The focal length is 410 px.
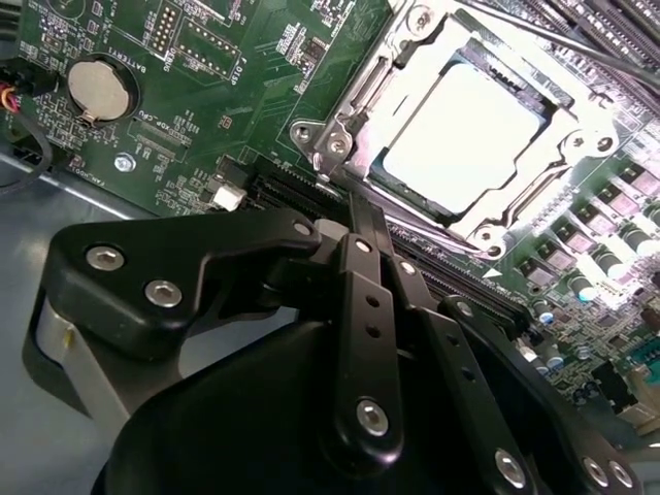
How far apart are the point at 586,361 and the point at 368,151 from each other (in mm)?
167

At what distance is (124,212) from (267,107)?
0.073 m

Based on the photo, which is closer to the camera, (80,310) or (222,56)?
(80,310)

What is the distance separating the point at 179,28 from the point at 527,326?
18.2 cm

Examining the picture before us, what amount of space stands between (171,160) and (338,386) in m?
0.121

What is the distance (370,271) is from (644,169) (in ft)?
0.378

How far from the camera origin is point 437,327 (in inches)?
3.86

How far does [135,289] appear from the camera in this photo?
0.072 meters

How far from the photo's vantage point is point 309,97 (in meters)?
0.142

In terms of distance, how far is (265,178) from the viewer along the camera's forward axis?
149mm

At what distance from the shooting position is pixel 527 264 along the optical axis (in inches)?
6.92

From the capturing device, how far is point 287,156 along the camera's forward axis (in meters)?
0.154

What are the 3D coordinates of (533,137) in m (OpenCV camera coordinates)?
(0.071, -0.037, 0.140)

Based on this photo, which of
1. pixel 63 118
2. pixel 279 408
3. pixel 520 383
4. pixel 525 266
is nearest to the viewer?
pixel 279 408

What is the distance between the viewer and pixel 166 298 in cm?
7.3

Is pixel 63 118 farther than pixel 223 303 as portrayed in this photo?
Yes

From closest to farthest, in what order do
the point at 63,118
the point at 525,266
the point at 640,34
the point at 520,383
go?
1. the point at 520,383
2. the point at 640,34
3. the point at 63,118
4. the point at 525,266

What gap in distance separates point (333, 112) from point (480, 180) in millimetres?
59

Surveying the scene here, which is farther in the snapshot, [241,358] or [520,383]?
[520,383]

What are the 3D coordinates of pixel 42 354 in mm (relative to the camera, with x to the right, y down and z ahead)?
(-56, 22, 79)

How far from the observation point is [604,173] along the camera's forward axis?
15.4 centimetres

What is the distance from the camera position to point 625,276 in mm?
179

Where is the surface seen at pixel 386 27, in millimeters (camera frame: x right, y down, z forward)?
(18, -68, 127)
